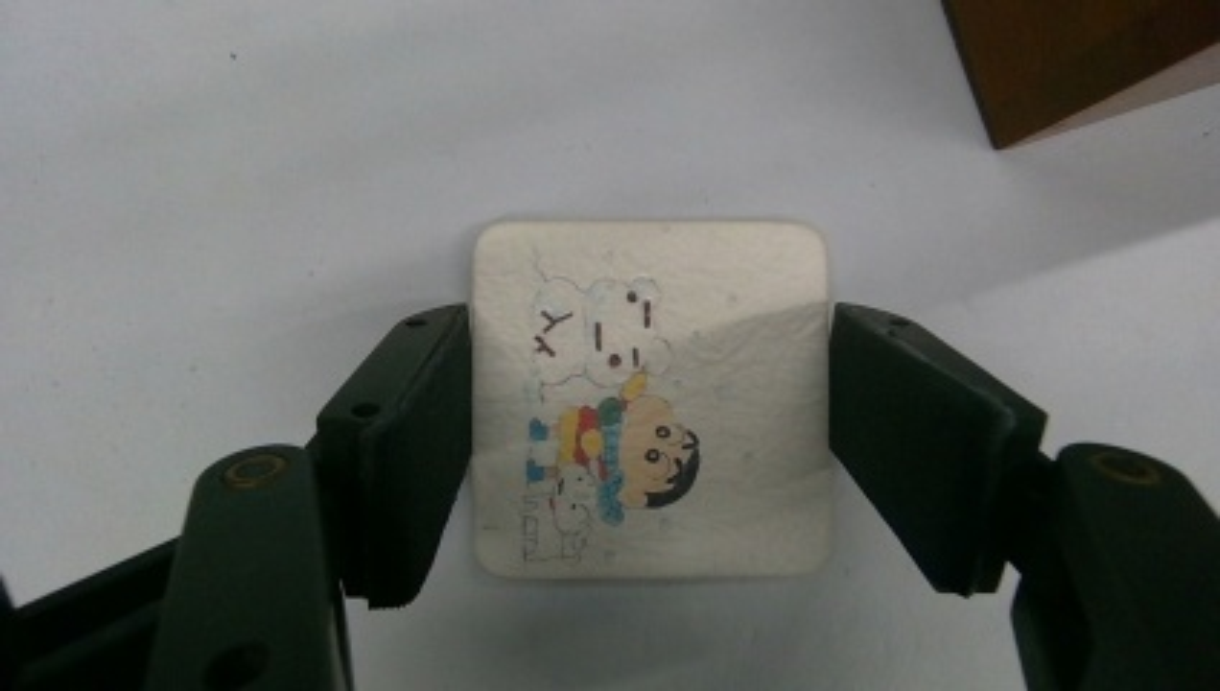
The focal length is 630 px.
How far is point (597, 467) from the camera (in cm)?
10.1
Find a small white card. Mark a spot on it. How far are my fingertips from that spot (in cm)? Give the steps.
Where the fingertips would meet: at (666, 357), depth ~ 11.2 cm
Small white card: at (648, 464), depth ~ 10.1 cm
Ahead = object depth - fingertip depth = 10.1 - 11.2 = -1.1 cm
Right of the fingertips ~ -0.4 cm
Down from the fingertips ~ 1.7 cm
Total distance = sqrt(ahead**2 + right**2 + down**2) = sqrt((-1.1)**2 + (-0.4)**2 + 1.7**2) = 2.1 cm
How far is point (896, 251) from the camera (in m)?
0.108
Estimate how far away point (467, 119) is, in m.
0.107
